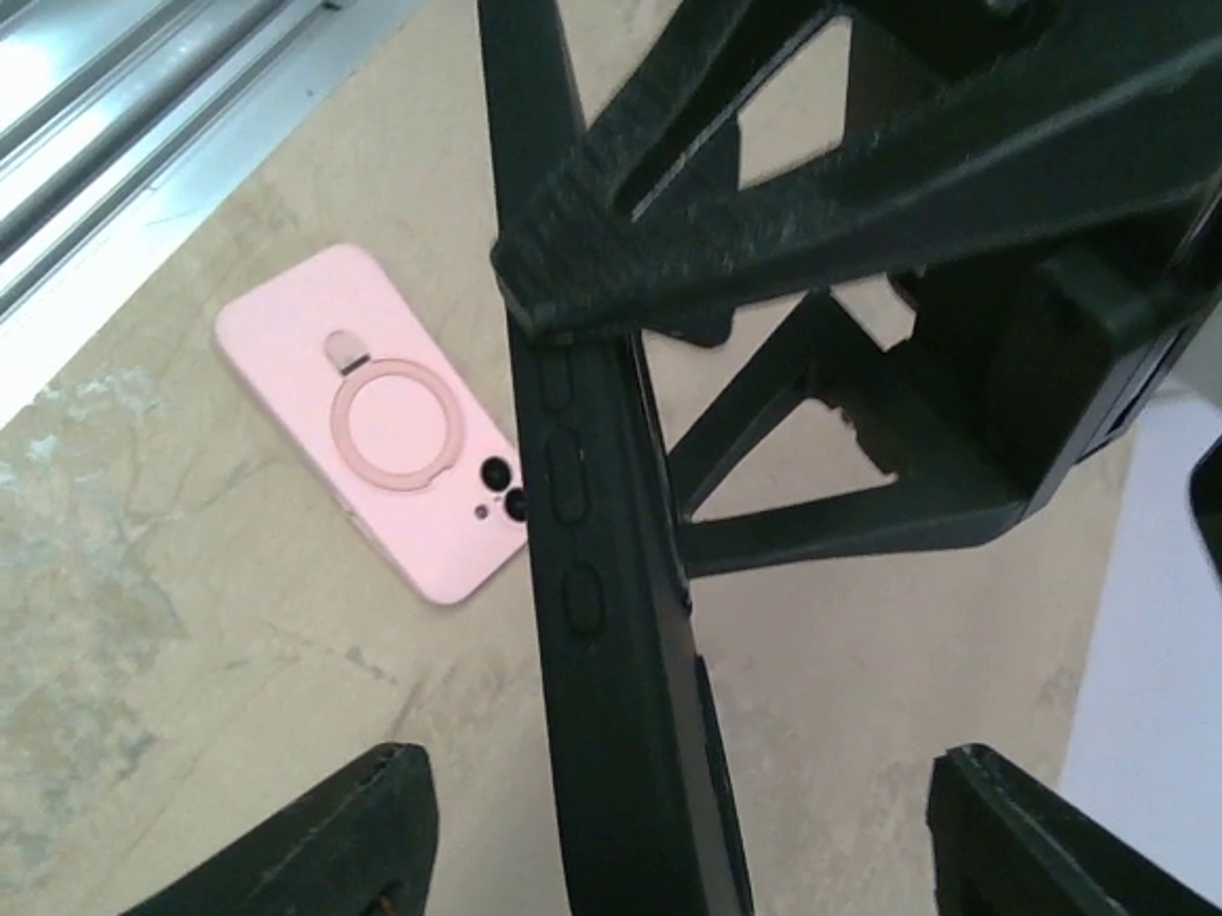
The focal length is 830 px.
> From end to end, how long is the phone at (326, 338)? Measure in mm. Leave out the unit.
151
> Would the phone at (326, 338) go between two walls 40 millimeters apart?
No
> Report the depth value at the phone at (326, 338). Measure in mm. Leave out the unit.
338
